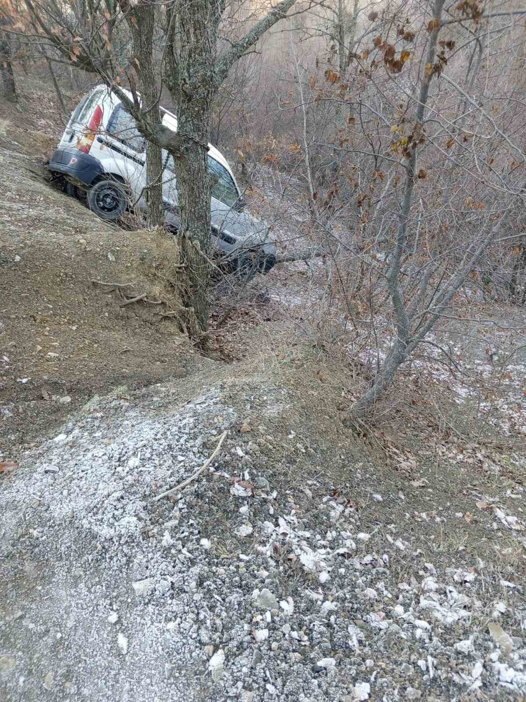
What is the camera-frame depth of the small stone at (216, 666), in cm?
203.7
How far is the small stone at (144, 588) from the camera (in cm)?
229.7
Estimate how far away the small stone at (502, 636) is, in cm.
231.4
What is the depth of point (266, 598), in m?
2.314
